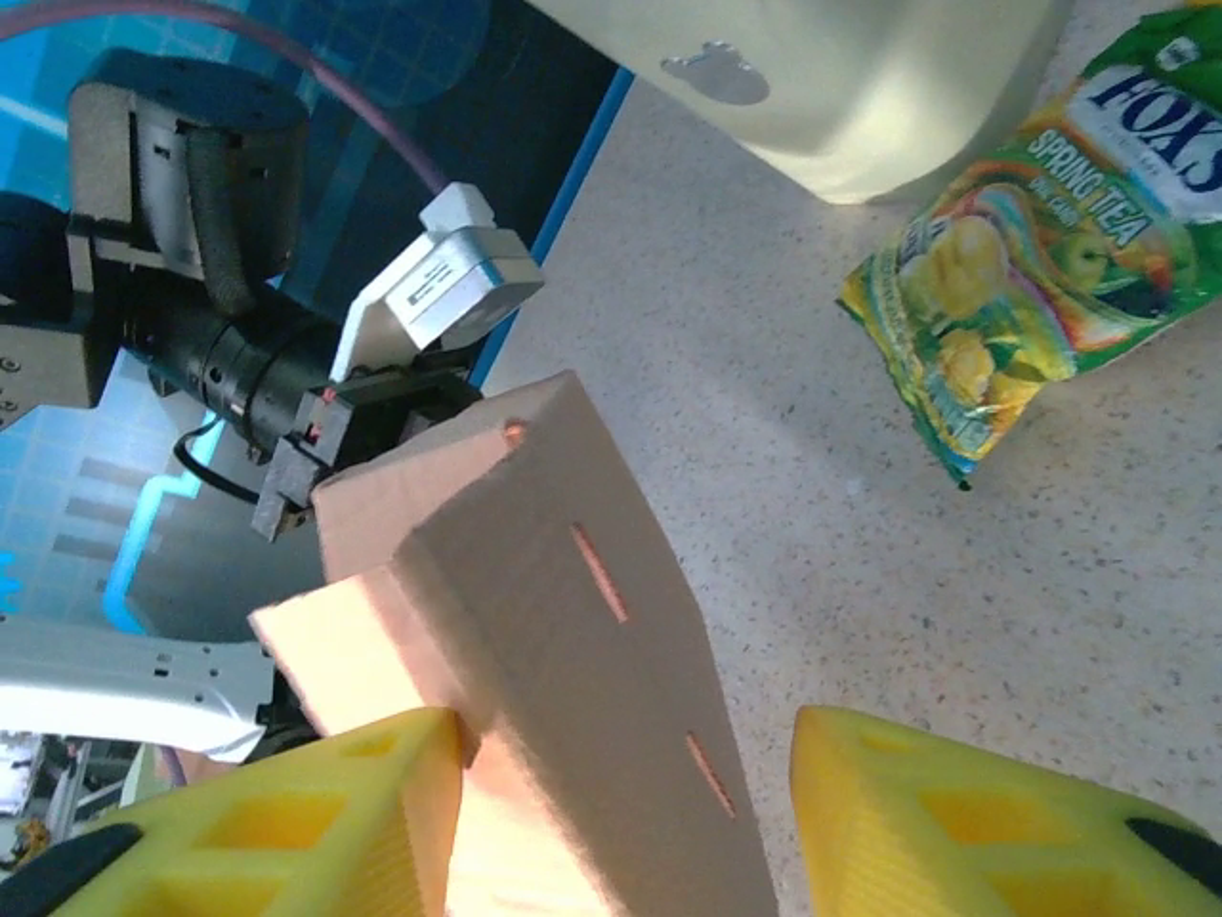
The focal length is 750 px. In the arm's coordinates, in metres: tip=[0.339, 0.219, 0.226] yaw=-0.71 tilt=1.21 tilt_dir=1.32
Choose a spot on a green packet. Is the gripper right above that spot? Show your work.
Green packet: pixel (1072, 247)
Spot straight below the gripper: (625, 743)
Error right in the image: about 0.034 m
Error up in the image: about 0.175 m
Image right, in the arm's axes = (cos(yaw), sin(yaw)) = (cos(-0.71), sin(-0.71)) = (0.758, -0.652)
Image up, in the arm's axes = (-sin(yaw), cos(yaw)) = (0.652, 0.758)
Move = error right * image right + error up * image up = 0.034 * (0.758, -0.652) + 0.175 * (0.652, 0.758) = (0.140, 0.110) m
Target = tip + move = (0.339, 0.219) + (0.140, 0.110) = (0.479, 0.329) m
Length of the move = sqrt(0.140^2 + 0.110^2) = 0.178 m
Lined up (within 0.02 m)? 0.178 >= 0.02, so no
